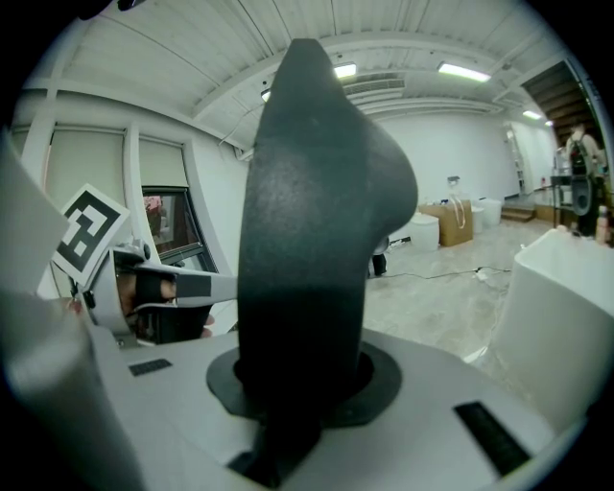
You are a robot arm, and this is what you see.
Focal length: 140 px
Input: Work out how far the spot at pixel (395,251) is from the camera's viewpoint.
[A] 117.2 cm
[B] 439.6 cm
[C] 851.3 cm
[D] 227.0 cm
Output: [D] 227.0 cm
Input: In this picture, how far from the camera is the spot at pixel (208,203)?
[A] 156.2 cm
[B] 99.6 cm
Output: [A] 156.2 cm
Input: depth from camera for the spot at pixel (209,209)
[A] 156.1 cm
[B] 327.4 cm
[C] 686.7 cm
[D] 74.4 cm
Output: [A] 156.1 cm
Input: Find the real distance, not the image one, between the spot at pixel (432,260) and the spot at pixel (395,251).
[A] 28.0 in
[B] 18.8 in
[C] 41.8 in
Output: [A] 28.0 in
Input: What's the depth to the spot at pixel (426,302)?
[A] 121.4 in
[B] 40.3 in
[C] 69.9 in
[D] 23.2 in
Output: [B] 40.3 in
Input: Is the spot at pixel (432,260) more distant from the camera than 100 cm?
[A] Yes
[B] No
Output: [A] Yes
